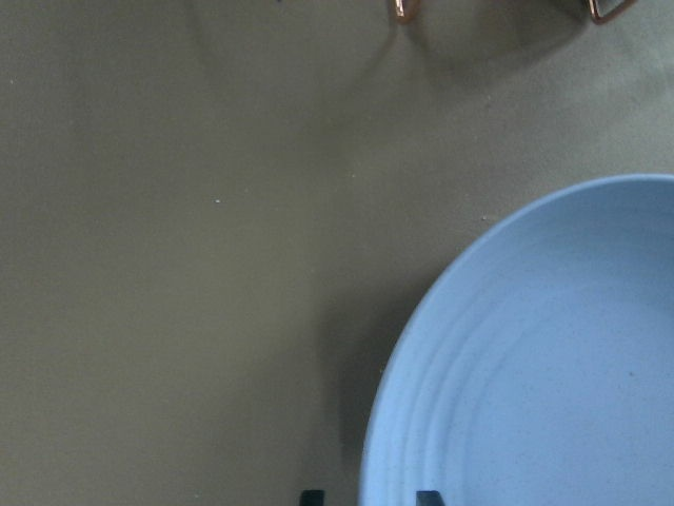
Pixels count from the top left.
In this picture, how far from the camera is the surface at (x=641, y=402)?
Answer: Somewhere near 20 centimetres.
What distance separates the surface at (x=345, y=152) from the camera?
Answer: Looks like 19 centimetres.
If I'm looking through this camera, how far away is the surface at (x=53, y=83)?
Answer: It's 17 centimetres away.
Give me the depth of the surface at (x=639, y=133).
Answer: About 21 centimetres.
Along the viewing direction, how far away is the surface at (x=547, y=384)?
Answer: It's 19 centimetres away.
